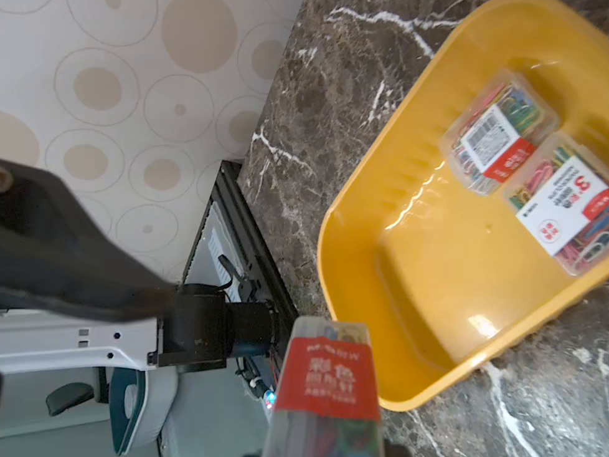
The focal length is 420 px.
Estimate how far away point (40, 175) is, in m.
0.123
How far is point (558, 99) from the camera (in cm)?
27.1
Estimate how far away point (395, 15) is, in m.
0.407
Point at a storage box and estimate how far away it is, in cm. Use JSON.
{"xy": [438, 260], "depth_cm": 33.6}
